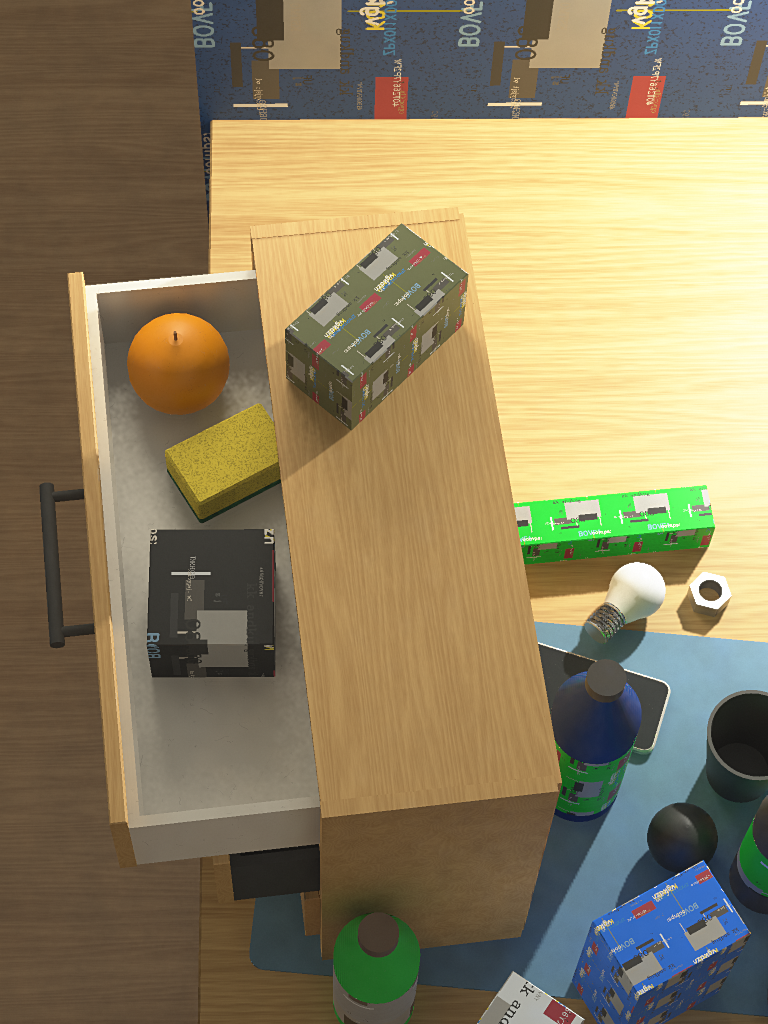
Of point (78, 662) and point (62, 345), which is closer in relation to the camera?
point (78, 662)

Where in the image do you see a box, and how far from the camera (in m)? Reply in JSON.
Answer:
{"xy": [375, 326], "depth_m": 1.633}

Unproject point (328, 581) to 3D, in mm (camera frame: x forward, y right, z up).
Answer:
(1617, -39, -49)

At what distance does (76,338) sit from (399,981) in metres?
0.537

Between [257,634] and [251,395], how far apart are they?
241mm

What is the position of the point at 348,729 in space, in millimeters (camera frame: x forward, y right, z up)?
(1566, -24, -149)

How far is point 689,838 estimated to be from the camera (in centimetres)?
183.0

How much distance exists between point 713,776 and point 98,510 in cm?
57.1

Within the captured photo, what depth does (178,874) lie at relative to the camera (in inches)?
111.11

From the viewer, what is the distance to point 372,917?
5.452 ft

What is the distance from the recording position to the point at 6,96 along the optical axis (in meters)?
3.362

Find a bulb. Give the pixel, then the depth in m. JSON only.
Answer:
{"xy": [627, 600], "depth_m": 1.943}

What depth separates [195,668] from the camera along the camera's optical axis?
1680mm

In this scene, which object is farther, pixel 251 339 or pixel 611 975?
pixel 251 339

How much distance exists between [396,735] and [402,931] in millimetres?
205

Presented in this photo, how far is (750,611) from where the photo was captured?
198.9cm

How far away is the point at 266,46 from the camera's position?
2.120 meters

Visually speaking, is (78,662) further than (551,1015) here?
Yes

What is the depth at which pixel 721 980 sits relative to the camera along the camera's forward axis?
5.869 ft
